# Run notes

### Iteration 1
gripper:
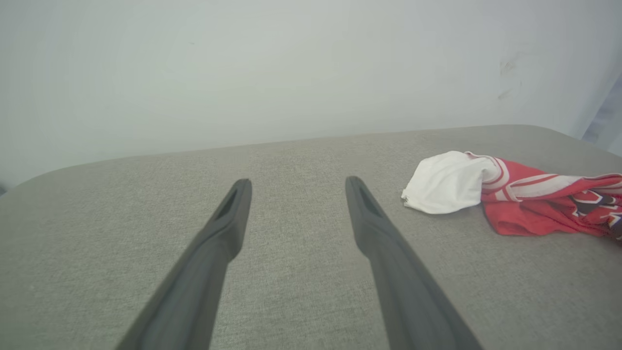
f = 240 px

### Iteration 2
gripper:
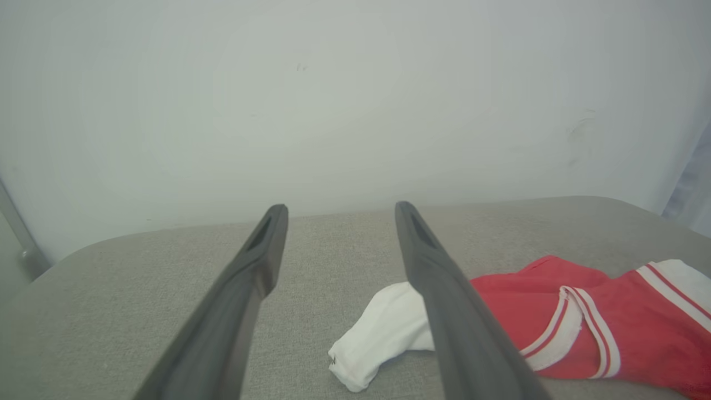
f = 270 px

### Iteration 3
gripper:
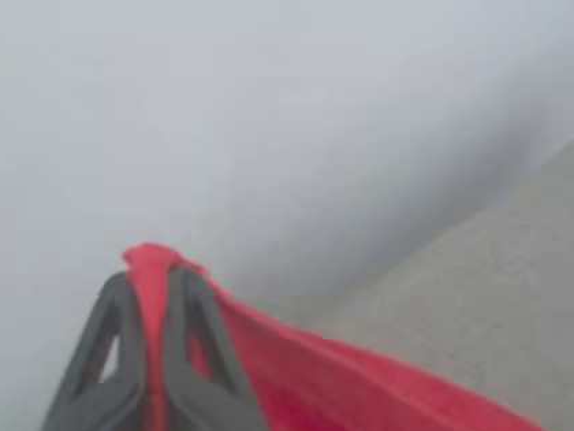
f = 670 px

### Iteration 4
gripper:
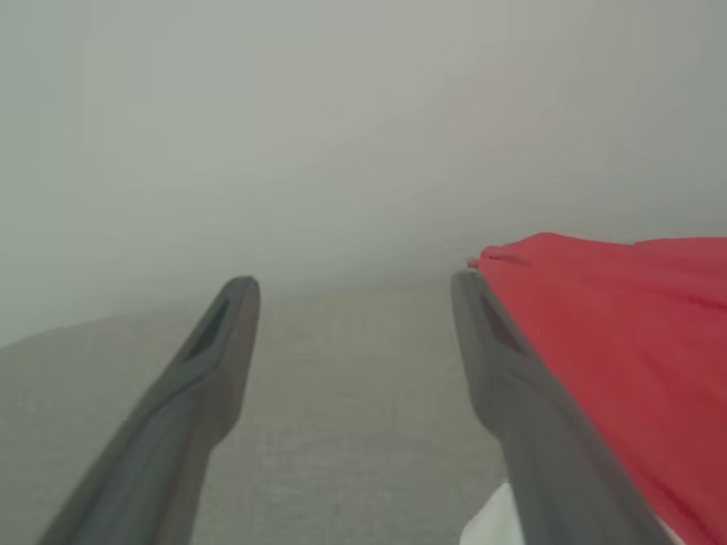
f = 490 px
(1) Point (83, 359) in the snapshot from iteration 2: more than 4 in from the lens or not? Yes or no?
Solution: Yes
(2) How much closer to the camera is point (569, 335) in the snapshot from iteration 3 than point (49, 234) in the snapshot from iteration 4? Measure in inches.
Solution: 10.3
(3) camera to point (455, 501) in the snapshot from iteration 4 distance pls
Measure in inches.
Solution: 9.8
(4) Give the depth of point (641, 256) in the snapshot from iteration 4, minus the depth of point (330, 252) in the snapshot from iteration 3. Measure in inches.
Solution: -3.3
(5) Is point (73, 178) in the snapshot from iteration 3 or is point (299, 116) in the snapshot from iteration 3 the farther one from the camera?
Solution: point (299, 116) in the snapshot from iteration 3
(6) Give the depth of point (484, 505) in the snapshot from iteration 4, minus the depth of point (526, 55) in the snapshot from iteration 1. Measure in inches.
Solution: -16.4
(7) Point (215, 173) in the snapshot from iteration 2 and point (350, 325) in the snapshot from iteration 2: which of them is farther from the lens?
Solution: point (215, 173) in the snapshot from iteration 2
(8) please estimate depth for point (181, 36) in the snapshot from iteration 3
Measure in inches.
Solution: 12.1
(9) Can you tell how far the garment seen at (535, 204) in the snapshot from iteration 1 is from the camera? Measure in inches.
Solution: 10.0
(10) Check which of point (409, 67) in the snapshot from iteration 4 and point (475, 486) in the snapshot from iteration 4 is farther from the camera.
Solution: point (409, 67) in the snapshot from iteration 4
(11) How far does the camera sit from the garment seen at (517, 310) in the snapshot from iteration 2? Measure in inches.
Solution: 9.7
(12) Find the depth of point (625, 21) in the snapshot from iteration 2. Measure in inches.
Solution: 25.1
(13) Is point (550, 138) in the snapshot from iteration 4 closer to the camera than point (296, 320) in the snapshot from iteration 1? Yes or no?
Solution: No
